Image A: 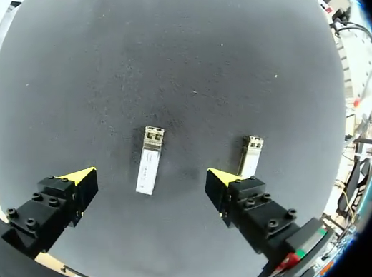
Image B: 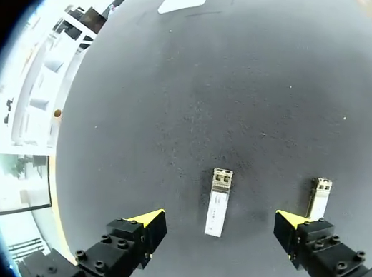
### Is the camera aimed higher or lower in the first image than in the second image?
lower

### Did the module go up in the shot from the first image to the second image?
no

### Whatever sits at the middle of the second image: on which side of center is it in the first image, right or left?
left

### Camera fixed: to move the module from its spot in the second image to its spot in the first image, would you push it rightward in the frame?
no

